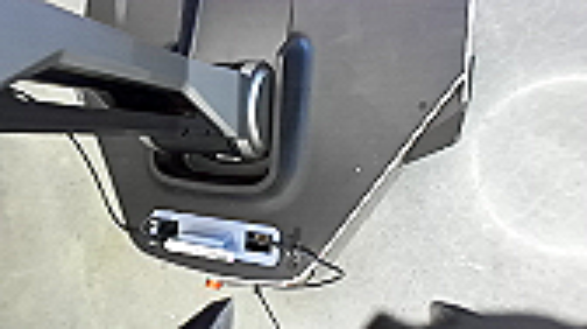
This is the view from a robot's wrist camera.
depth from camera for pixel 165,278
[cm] About 93.9 cm
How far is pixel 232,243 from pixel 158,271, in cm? About 62.6 cm
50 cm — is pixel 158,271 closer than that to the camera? No
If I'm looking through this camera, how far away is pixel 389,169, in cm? About 38.6 cm
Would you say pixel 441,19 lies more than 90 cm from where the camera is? No
